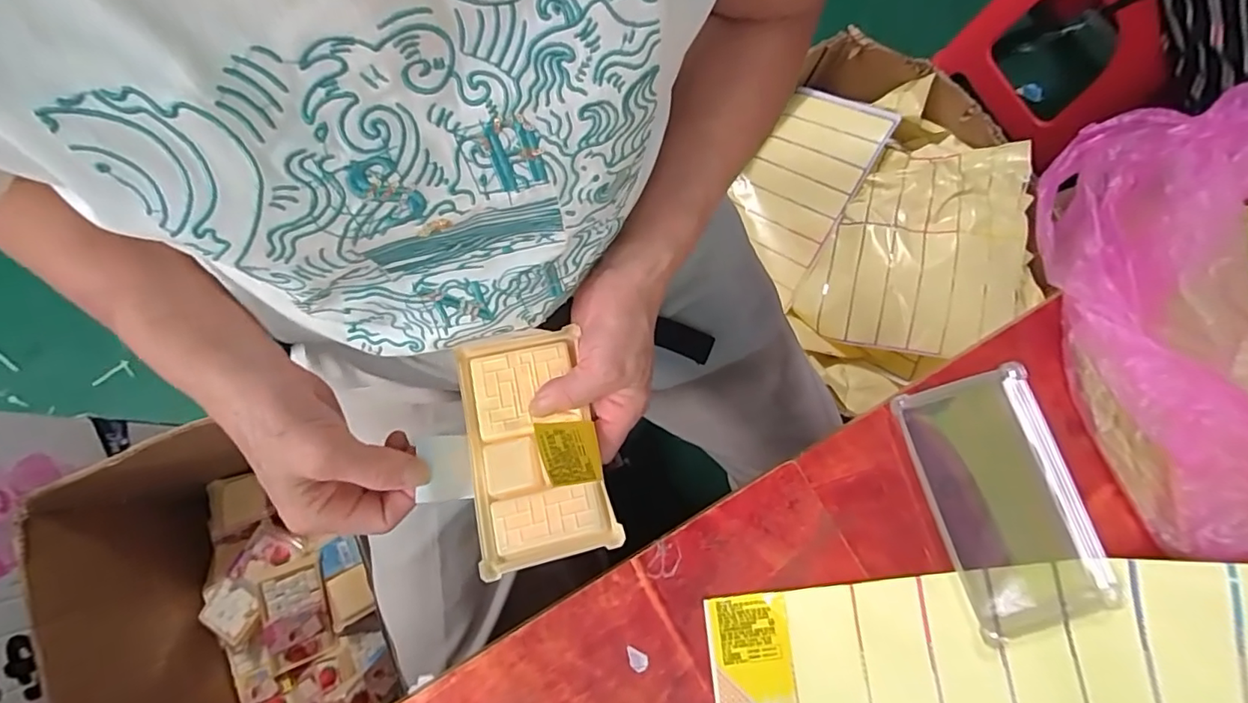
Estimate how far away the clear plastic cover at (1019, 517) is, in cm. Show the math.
Opposite edges: (952, 382), (1057, 624)
Real size ≈ 15.3 cm
Apparent size = √((1057 - 952)² + (624 - 382)²) = 264 px
Focal length ≈ 550 px
Depth = focal length · real size / apparent size = 550 · 15.3 / 264 = 31.9 cm
